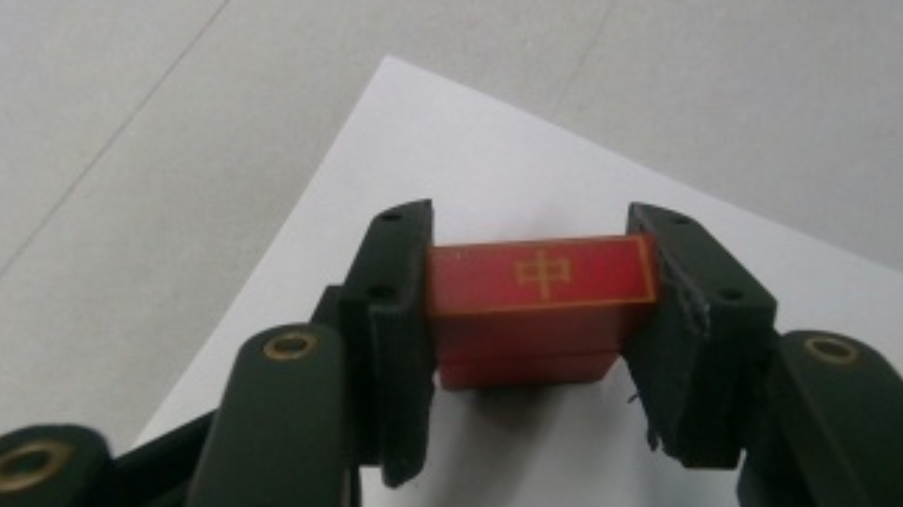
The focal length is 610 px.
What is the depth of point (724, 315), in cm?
7.0
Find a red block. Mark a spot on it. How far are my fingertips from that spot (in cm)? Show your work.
Where the fingertips would meet: at (515, 287), depth ≈ 10.8 cm
Red block: at (531, 306), depth ≈ 7.6 cm
Ahead = object depth − fingertip depth = 7.6 − 10.8 = -3.2 cm
Right of the fingertips ≈ 0.1 cm
Down from the fingertips ≈ 0.4 cm
Straight-line distance = √(ahead² + right² + down²) = √((-3.2)² + 0.1² + 0.4²) = 3.2 cm
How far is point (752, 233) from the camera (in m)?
0.13
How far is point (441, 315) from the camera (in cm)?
7.6
